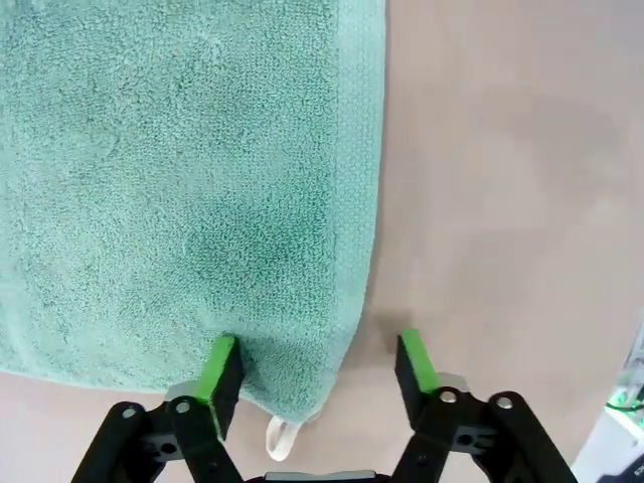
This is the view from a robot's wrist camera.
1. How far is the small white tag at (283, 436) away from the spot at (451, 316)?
100 millimeters.
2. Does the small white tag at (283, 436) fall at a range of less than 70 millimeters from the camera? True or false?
False.
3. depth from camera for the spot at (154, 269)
137 millimeters.
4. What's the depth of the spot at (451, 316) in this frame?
153 millimeters.
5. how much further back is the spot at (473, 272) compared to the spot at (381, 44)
28 millimeters.
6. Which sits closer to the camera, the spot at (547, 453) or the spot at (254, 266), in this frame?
The spot at (547, 453).
